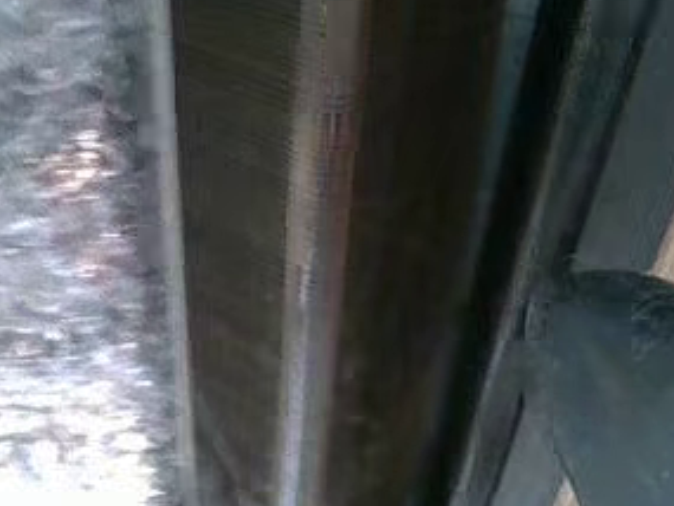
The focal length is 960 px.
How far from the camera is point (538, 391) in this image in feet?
0.344

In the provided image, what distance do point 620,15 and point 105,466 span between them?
0.096 metres

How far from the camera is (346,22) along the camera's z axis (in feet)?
0.348

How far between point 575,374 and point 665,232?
0.043 m

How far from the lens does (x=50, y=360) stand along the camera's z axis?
13.2cm

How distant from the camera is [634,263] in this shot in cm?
13.4

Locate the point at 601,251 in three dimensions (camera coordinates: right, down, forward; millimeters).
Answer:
(35, 0, 135)

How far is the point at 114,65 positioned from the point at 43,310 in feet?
0.123

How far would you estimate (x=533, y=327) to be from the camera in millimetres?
107

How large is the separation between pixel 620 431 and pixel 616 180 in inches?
1.96

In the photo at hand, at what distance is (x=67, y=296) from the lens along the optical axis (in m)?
0.126

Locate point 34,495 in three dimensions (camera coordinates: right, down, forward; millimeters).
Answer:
(-48, 39, 145)

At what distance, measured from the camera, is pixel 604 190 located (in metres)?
0.131

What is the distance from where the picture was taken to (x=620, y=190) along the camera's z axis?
0.427 ft

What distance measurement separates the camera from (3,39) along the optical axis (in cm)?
10.5

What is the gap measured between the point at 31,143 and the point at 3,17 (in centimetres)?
1.5

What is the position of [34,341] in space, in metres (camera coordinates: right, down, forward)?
(-0.043, 0.013, 0.129)
